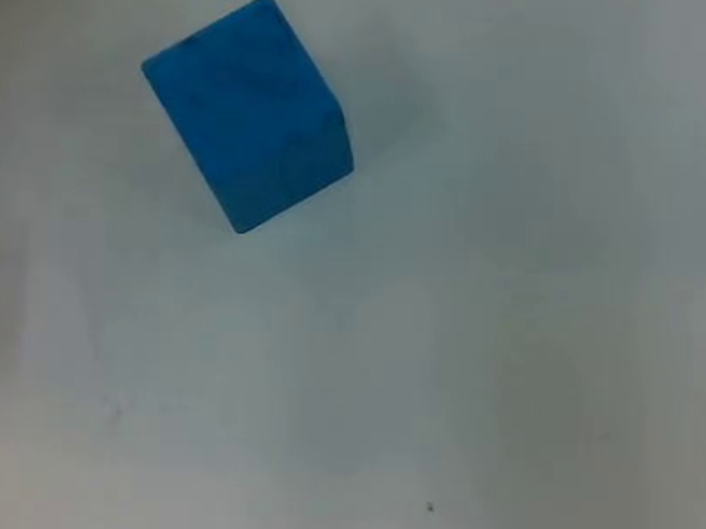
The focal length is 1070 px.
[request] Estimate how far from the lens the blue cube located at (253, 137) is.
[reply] 35.0cm.
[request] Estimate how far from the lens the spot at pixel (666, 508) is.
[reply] 34.7cm.
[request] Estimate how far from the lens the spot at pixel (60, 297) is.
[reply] 38.9cm.
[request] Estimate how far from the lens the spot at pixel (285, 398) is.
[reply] 37.0cm.
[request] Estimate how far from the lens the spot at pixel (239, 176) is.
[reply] 35.1cm.
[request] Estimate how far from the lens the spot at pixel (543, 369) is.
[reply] 36.6cm.
